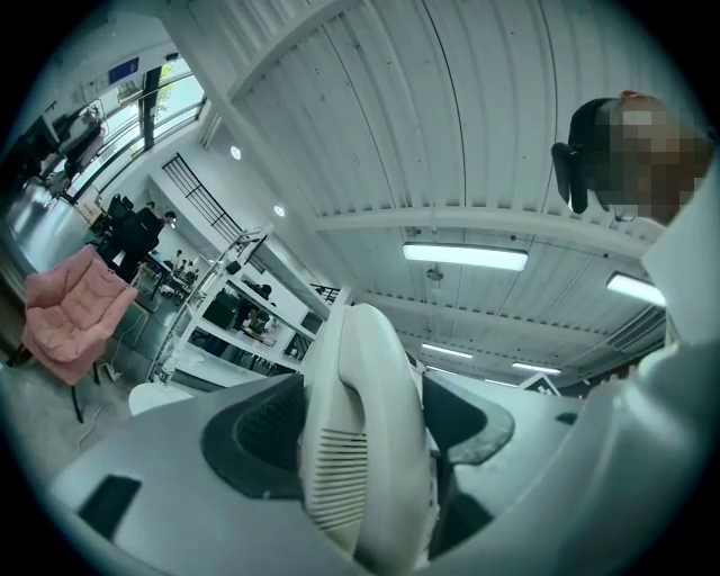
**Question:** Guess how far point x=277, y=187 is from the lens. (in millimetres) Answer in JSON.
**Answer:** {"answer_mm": 1815}

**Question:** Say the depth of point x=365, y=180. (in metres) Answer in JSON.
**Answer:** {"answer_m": 1.628}

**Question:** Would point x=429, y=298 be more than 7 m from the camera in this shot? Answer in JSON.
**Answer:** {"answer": false}

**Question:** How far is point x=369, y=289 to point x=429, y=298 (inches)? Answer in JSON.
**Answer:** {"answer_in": 50.5}

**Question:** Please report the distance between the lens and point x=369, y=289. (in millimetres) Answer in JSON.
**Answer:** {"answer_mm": 3689}

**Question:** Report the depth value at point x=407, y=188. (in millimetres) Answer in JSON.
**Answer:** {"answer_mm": 1519}

